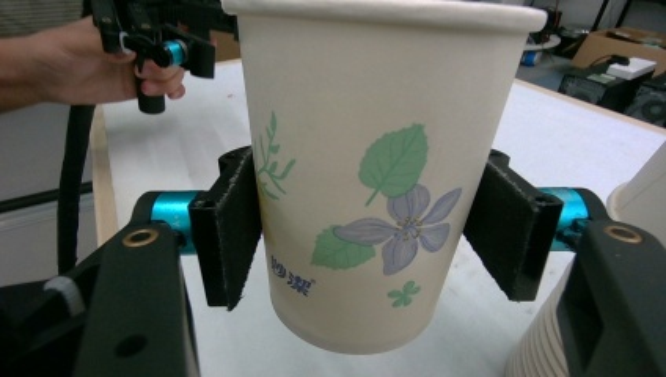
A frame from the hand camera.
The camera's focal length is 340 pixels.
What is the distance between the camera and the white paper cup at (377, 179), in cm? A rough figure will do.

7 cm

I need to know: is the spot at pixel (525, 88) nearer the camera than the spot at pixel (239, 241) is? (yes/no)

No

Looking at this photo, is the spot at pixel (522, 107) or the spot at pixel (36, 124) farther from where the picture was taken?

The spot at pixel (36, 124)

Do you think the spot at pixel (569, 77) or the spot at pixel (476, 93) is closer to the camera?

The spot at pixel (476, 93)

